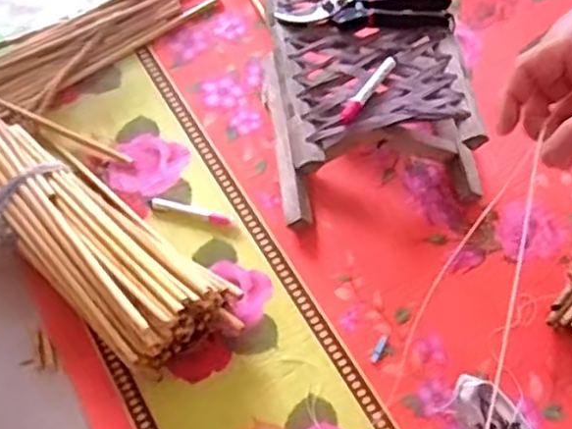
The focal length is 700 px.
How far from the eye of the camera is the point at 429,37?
0.844 meters

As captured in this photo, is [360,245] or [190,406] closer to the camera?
[190,406]

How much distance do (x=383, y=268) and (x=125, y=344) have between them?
31.9 centimetres

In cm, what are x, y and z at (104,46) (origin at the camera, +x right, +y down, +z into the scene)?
(-26.3, -24.6, 108.2)

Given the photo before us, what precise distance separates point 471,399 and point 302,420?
0.626 feet

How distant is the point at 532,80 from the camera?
0.394 metres

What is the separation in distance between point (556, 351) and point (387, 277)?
223 mm

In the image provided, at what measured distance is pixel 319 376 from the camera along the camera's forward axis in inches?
31.82

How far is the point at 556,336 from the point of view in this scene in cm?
79.4

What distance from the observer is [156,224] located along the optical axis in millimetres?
930

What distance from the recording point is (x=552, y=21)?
1.063 metres

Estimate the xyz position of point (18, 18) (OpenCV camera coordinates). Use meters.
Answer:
(-0.388, -0.286, 1.095)

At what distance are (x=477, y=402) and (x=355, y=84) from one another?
38.1 centimetres

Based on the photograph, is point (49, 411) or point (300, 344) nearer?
point (300, 344)

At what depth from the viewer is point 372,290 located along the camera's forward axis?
0.860m

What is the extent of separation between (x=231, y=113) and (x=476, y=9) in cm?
42.2

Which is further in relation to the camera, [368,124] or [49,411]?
[49,411]

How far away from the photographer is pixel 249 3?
44.29 inches

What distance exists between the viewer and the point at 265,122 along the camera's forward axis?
996mm

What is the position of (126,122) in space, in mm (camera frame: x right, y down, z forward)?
(-221, -128, 1025)

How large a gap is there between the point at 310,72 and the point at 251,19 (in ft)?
1.024
